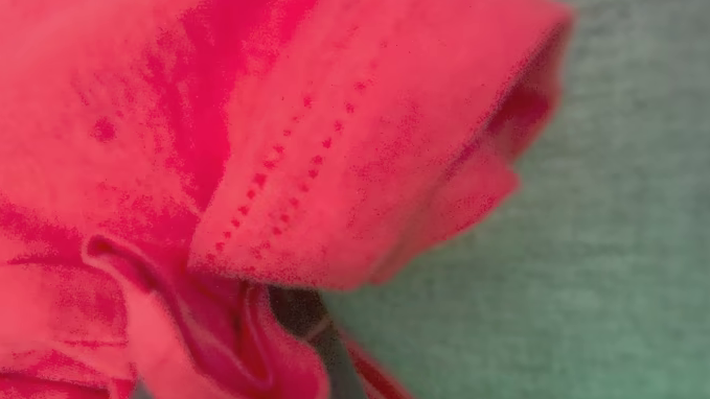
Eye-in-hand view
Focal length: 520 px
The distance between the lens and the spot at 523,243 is 8.1 centimetres.
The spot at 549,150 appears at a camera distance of 7.8 centimetres.
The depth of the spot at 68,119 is 8.4 centimetres.
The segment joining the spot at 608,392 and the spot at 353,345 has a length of 3.8 centimetres.
